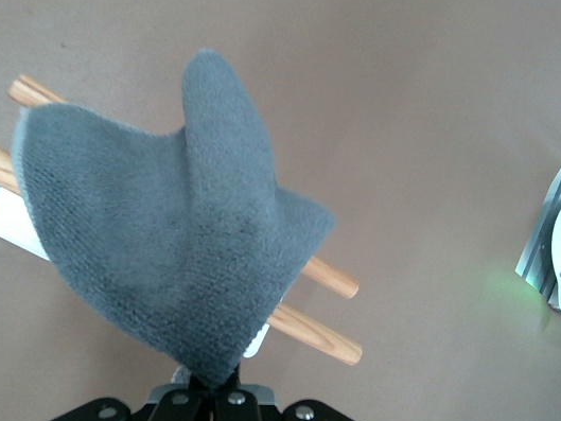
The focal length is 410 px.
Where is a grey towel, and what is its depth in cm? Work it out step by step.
Pixel: (173, 230)
Edge pixels: (68, 283), (269, 147)
Span in the image = sqrt((269 - 68)^2 + (283 - 147)^2) = 243 px
Real span: about 8.8 cm
Depth = focal length * real span / span in the image = 410 * 8.8 / 243 = 14.8 cm
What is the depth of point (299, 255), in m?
0.15
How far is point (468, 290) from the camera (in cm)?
45.2
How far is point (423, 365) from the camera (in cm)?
42.3
